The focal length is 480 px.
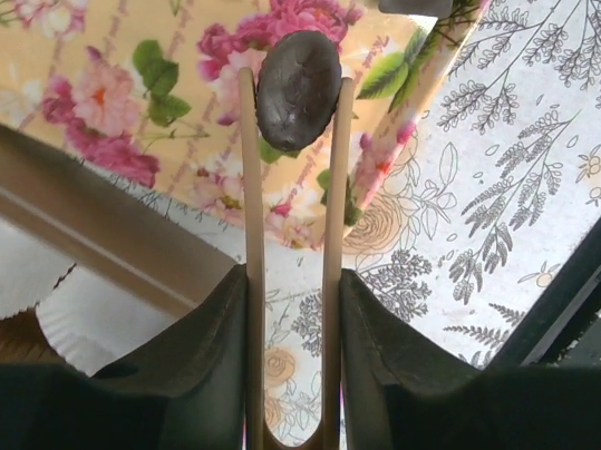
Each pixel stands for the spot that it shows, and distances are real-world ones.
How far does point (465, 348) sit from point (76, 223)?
21.4 centimetres

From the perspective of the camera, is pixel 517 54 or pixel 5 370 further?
pixel 517 54

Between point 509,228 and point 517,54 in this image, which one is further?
point 509,228

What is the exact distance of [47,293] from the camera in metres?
0.23

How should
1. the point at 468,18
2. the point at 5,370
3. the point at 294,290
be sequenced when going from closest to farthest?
the point at 5,370, the point at 468,18, the point at 294,290

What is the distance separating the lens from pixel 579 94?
20.9 cm

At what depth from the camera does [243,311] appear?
4.33 inches

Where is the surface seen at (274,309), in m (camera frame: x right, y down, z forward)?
(-0.014, 0.046, 0.264)

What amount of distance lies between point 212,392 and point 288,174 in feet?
0.53

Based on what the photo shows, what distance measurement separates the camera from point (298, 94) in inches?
5.35

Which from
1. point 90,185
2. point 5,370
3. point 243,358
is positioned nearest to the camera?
point 5,370

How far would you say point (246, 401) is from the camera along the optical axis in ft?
0.38

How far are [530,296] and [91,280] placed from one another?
23.3cm

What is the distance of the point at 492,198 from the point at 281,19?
5.10 inches

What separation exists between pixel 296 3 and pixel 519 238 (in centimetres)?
15.7

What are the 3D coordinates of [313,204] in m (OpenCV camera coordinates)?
(0.006, -0.010, 0.232)

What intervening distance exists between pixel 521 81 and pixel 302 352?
0.593 feet

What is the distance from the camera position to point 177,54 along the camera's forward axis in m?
0.20

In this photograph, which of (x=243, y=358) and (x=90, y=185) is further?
(x=90, y=185)

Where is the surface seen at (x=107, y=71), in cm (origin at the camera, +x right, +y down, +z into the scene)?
(-8.3, -6.6, 20.5)

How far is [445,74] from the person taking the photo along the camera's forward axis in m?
0.19

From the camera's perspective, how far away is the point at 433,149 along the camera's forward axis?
222mm

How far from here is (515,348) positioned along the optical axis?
0.901 ft
